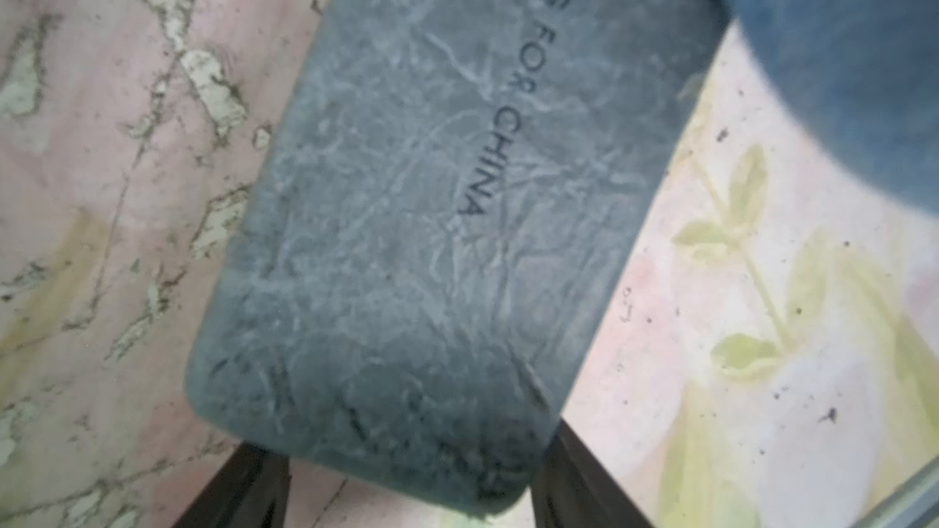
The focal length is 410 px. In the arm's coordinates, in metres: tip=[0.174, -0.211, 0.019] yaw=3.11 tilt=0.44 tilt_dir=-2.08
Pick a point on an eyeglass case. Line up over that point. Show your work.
Eyeglass case: at (434, 231)
Where the gripper would land: (403, 414)
Error right in the image: about -0.002 m
Error up in the image: about 0.049 m
Image right, in the arm's axes = (cos(yaw), sin(yaw)) = (cos(3.11), sin(3.11)) = (-1.000, 0.032)
Image up, in the arm's axes = (-sin(yaw), cos(yaw)) = (-0.032, -1.000)
Move = error right * image right + error up * image up = -0.002 * (-1.000, 0.032) + 0.049 * (-0.032, -1.000) = (0.000, -0.049) m
Target = tip + move = (0.174, -0.211) + (0.000, -0.049) = (0.174, -0.260) m
Distance to move = sqrt(0.000^2 + (-0.049)^2) = 0.049 m
Lined up to begin with (within 0.02 m)? 0.049 >= 0.02, so no
